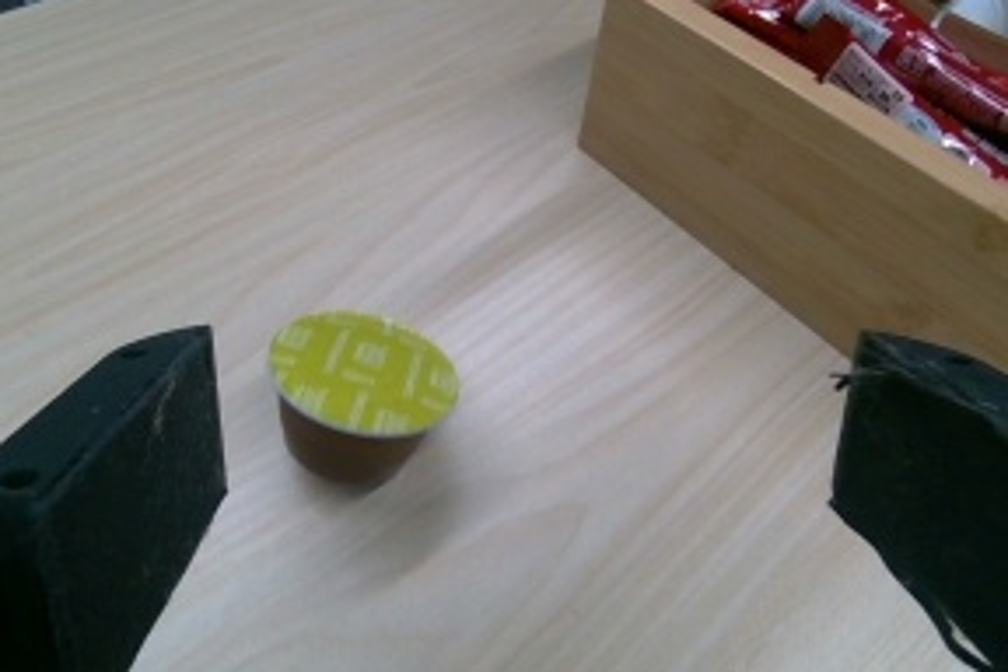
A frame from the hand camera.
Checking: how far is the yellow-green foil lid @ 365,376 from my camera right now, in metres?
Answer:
~0.21 m
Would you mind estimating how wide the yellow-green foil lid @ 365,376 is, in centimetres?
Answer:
~5 cm
